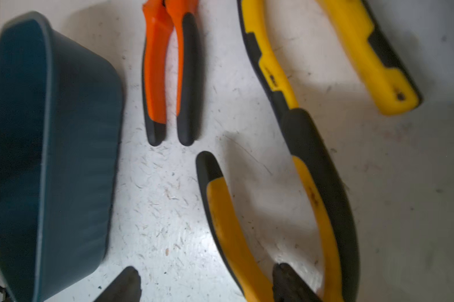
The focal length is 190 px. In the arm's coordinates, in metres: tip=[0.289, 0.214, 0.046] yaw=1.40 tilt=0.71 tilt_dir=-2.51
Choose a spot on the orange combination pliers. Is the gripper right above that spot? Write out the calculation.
Orange combination pliers: pixel (167, 13)
Where the gripper would land: (229, 264)
Offset right in the picture ~ -0.055 m
Offset up in the picture ~ 0.161 m
Picture right, in the arm's axes = (cos(yaw), sin(yaw)) = (cos(1.40), sin(1.40)) = (0.170, 0.985)
Picture up, in the arm's axes = (-sin(yaw), cos(yaw)) = (-0.985, 0.170)
Move = offset right * picture right + offset up * picture up = -0.055 * (0.170, 0.985) + 0.161 * (-0.985, 0.170) = (-0.168, -0.027) m
Goal = tip + move = (0.289, 0.214) + (-0.168, -0.027) = (0.121, 0.187) m
Distance to move = sqrt((-0.168)**2 + (-0.027)**2) = 0.170 m
Lined up (within 0.02 m)? 0.170 >= 0.02, so no
